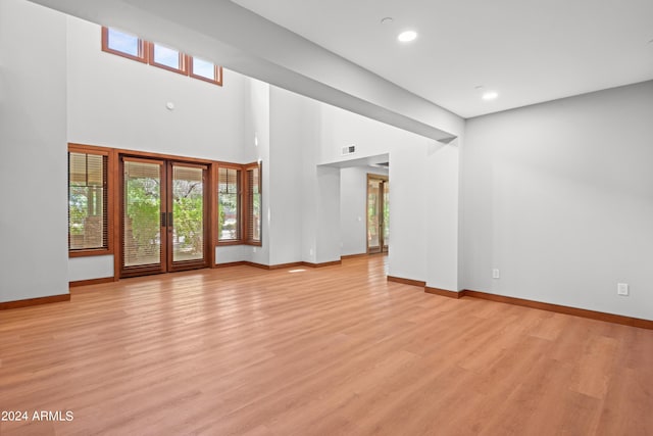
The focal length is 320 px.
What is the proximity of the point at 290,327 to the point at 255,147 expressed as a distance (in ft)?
16.7

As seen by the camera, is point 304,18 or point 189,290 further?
point 189,290

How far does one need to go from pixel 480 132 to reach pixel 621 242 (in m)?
2.22

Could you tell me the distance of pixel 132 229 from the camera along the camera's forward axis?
6297 mm

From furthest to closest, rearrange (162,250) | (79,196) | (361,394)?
(162,250), (79,196), (361,394)

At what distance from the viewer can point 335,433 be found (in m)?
1.84

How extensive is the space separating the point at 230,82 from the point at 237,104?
1.72 feet

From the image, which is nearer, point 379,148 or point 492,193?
point 492,193

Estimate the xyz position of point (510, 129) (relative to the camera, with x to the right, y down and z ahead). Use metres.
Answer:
(2.59, -1.25, 4.53)

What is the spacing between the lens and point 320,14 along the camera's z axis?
94.3 inches

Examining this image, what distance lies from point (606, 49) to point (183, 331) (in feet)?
16.0

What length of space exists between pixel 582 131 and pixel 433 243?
236 centimetres

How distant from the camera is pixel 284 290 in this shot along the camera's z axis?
17.3 ft

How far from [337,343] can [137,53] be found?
21.9ft

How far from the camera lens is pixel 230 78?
769 cm

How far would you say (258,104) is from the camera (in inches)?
295

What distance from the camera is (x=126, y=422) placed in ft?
6.34

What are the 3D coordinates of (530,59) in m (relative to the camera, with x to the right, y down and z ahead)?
(1.94, -1.50, 3.07)

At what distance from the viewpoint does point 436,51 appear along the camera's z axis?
294 cm

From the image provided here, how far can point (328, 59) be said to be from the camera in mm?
2936

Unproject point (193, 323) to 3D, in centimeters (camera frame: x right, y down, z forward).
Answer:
(-152, 120, 369)

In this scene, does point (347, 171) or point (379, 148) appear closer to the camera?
point (379, 148)

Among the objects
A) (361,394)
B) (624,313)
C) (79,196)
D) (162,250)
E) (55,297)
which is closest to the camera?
(361,394)
